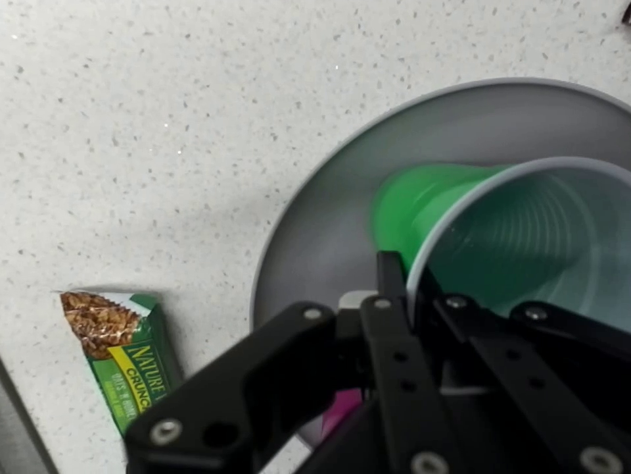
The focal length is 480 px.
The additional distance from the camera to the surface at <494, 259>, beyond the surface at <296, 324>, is 12 cm.
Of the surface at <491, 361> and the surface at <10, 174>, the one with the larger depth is the surface at <10, 174>.
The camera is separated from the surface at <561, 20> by 24 cm.
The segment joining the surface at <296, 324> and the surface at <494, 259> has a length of 15 cm.
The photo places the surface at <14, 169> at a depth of 25 cm.
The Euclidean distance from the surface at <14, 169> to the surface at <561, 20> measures 28 cm.
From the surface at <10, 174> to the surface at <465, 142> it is 24 cm.
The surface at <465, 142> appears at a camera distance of 25 cm.
